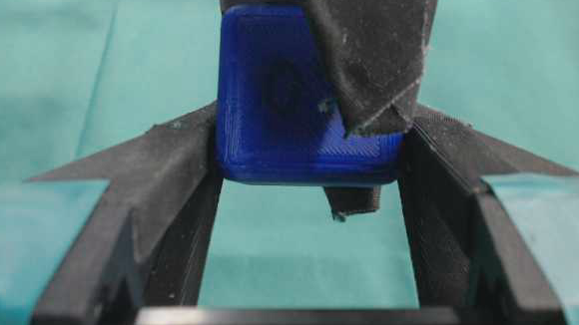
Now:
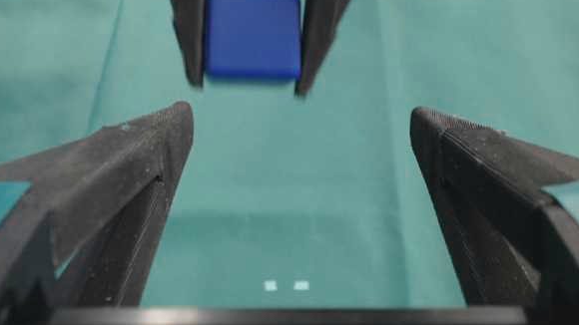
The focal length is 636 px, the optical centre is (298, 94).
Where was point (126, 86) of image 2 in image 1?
[117, 109]
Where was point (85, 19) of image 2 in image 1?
[74, 34]
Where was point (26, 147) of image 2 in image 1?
[9, 177]
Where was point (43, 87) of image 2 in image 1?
[29, 110]
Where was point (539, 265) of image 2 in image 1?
on the gripper
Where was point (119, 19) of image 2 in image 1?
[111, 34]
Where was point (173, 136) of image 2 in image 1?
on the gripper
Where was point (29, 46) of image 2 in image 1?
[14, 64]
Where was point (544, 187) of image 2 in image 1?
on the gripper
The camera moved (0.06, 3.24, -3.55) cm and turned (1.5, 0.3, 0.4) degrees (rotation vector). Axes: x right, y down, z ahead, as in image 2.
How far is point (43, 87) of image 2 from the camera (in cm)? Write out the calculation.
Match in image 1: (29, 110)
Lens distortion: small
Without the rotation = (29, 110) rotated by (-1.5, -0.3, -0.4) degrees = (25, 129)
Parallax in y = 129 - 87 = 42 px
Pixels from centre = 129 - 94 = 35 px
Depth = (focal length * move down - pixels from centre * move ahead) / parallax = (636 * 3.24 - 35 * (-3.55)) / 42 = (2060.64 - (-124.25)) / 42 = 2184.89 / 42 = 52.0 cm
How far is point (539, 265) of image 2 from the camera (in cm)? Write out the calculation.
Match in image 1: it moves with the camera, so can't triangulate
Depth by eye ≈ 9.9 cm
